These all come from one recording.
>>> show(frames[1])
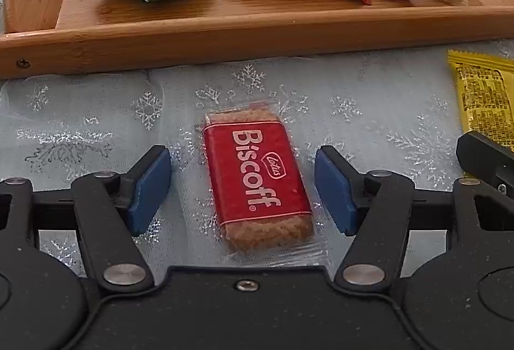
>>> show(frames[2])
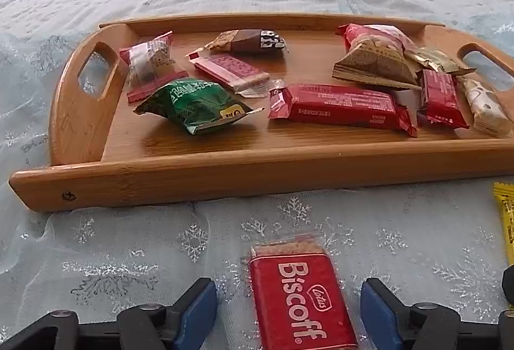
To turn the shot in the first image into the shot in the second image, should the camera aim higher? yes
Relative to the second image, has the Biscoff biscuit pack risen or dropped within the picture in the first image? risen
